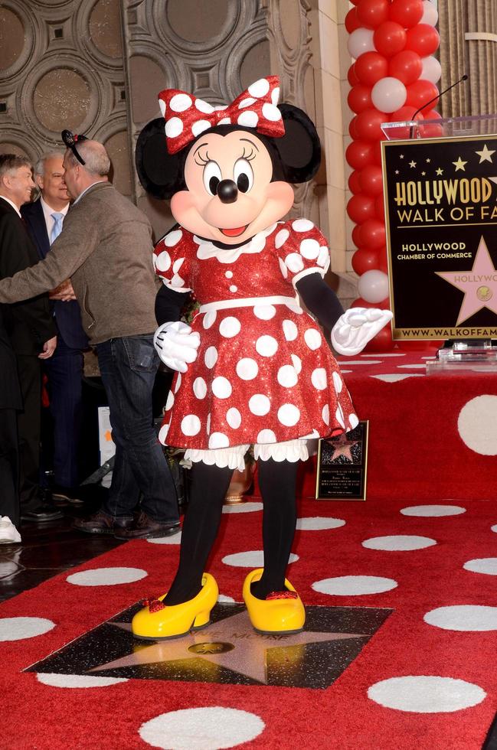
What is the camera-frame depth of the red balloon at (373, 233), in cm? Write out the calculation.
Edges: (371, 219), (371, 250)
Physical size across the view ≈ 17.7 cm
Apparent size = 250 − 219 = 31 px
Focal length ≈ 940 px
Distance from the camera = focal length × physical size ÷ apparent size = 940 × 17.7 ÷ 31 = 536.7 cm
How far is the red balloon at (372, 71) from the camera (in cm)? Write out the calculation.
Edges: (356, 79), (384, 58)
Physical size across the view ≈ 20.3 cm
Apparent size = √((384 − 356)² + (79 − 58)²) = 35 px
Distance from the camera = focal length × physical size ÷ apparent size = 940 × 20.3 ÷ 35 = 545.2 cm
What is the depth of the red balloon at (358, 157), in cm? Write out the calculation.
Edges: (345, 155), (374, 155)
Physical size across the view ≈ 17.2 cm
Apparent size = 374 − 345 = 29 px
Distance from the camera = focal length × physical size ÷ apparent size = 940 × 17.2 ÷ 29 = 557.5 cm
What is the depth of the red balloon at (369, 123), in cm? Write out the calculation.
Edges: (355, 120), (387, 120)
Physical size across the view ≈ 18.9 cm
Apparent size = 387 − 355 = 32 px
Distance from the camera = focal length × physical size ÷ apparent size = 940 × 18.9 ÷ 32 = 555.2 cm
